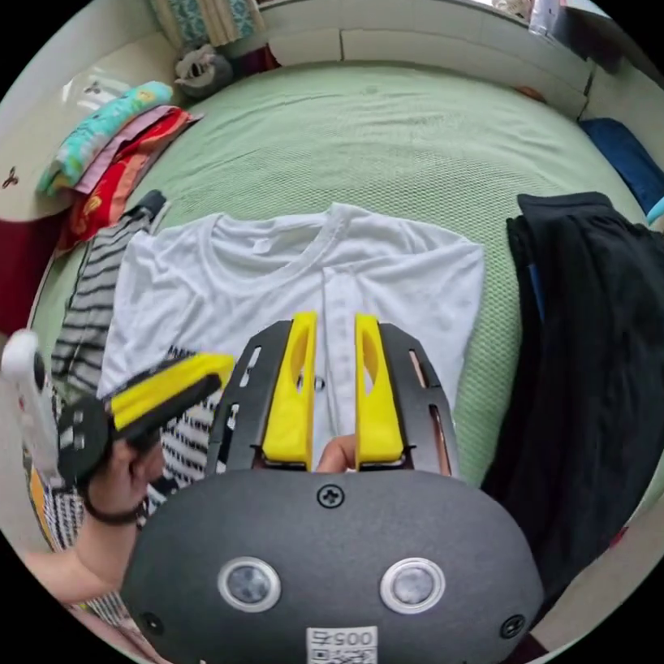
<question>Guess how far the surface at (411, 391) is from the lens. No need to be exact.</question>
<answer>8 centimetres</answer>
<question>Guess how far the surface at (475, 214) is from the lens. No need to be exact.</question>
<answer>23 centimetres</answer>
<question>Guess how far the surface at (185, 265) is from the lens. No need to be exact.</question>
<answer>27 centimetres</answer>
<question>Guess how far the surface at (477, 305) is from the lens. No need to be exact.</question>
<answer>19 centimetres</answer>
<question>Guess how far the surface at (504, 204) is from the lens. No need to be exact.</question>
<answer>23 centimetres</answer>
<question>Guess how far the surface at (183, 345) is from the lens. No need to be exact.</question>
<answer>24 centimetres</answer>
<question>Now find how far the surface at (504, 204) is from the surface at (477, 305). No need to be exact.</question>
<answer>18 centimetres</answer>
